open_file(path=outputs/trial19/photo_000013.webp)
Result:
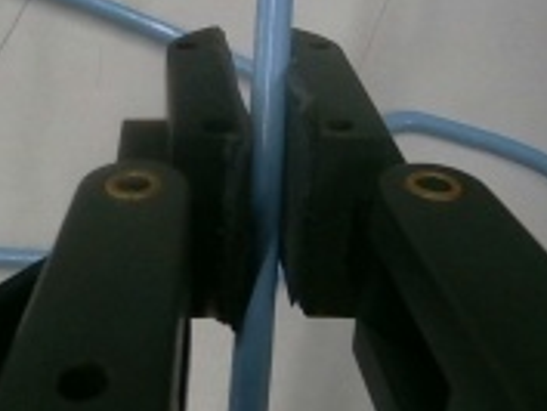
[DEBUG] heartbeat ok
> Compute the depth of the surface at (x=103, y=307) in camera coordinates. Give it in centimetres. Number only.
6.0
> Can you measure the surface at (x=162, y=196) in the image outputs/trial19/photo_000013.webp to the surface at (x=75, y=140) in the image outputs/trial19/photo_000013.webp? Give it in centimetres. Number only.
10.1
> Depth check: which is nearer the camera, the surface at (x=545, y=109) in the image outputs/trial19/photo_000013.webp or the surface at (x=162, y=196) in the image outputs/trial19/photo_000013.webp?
surface at (x=162, y=196) in the image outputs/trial19/photo_000013.webp
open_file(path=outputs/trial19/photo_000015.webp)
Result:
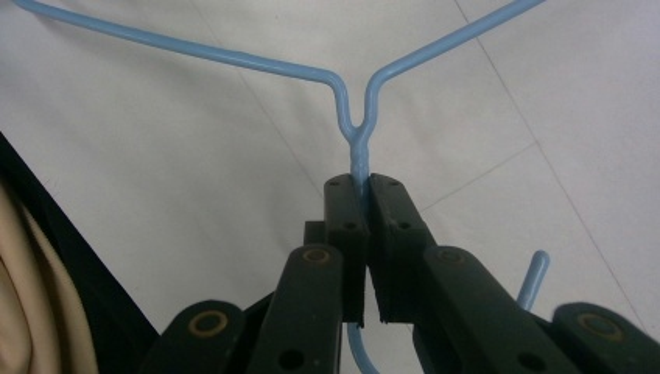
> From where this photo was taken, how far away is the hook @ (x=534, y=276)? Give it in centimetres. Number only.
15.7
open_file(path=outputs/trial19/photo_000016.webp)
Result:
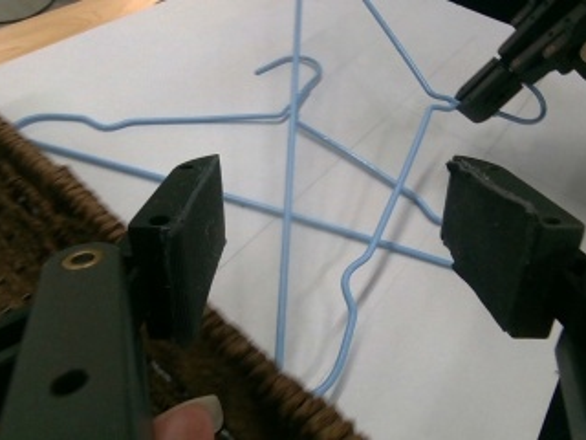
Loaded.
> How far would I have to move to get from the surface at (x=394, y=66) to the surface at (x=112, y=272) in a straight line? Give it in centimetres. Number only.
40.3
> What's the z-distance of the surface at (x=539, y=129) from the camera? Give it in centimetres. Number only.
36.3
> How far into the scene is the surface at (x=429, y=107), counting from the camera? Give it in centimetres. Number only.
36.8
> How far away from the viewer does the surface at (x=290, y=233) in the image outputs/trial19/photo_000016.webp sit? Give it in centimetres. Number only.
27.6
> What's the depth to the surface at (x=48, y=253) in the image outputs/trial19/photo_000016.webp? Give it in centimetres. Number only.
25.1
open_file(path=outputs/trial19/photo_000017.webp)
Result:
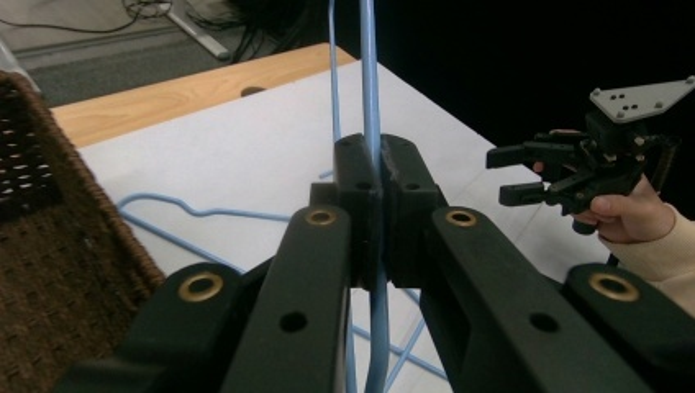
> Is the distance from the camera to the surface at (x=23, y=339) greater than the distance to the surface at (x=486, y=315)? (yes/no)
Yes
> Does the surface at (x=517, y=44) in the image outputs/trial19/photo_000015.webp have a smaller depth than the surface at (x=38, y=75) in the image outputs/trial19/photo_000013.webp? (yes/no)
Yes
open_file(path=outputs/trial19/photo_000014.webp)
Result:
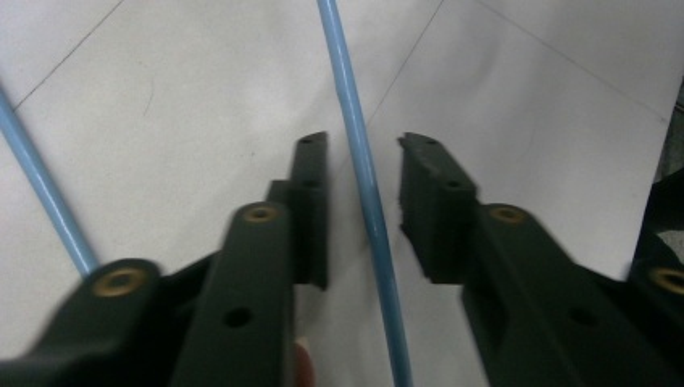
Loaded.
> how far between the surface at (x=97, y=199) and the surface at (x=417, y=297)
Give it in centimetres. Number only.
10.1
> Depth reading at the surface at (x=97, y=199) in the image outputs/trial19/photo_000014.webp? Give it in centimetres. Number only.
10.2
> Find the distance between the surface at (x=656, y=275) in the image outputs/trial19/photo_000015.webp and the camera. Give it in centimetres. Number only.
15.4
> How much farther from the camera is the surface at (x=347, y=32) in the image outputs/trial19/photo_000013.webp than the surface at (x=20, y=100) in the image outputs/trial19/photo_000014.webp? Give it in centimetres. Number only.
7.2
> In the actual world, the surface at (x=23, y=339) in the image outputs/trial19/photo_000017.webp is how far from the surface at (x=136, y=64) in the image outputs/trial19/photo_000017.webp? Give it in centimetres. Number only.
157.7
